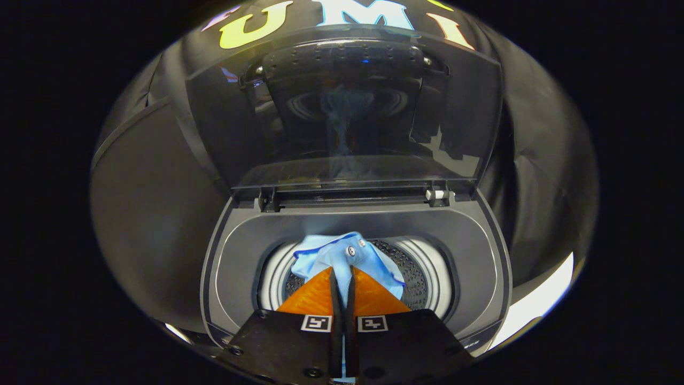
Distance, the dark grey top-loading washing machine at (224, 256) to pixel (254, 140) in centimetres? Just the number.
15.8
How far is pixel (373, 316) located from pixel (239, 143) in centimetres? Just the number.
21.2
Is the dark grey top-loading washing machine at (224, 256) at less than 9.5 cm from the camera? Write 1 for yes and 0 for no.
0
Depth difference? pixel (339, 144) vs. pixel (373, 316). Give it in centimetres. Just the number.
10.5
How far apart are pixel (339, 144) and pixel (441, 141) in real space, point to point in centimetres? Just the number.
11.0
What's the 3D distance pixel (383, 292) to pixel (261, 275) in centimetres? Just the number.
19.3
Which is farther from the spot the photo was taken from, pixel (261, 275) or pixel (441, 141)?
pixel (261, 275)
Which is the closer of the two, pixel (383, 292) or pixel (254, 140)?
pixel (383, 292)
